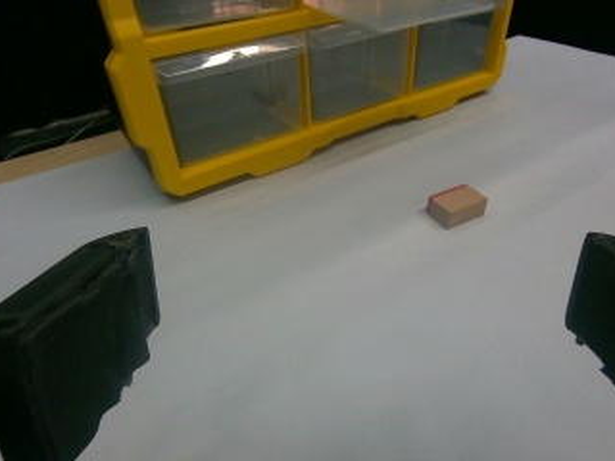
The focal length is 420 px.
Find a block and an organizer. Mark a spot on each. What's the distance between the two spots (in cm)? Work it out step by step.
Block: at (458, 206), depth ~ 29.3 cm
Organizer: at (300, 95), depth ~ 35.1 cm
Gap in the image plane ~ 15.0 cm
Depth gap = 35.1 - 29.3 = 5.8 cm
Distance = sqrt(gap in the image plane**2 + depth gap**2) = sqrt(15.0**2 + 5.8**2) = 16.1 cm
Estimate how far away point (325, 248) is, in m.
0.287
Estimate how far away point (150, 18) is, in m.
0.261
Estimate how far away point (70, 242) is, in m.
0.300
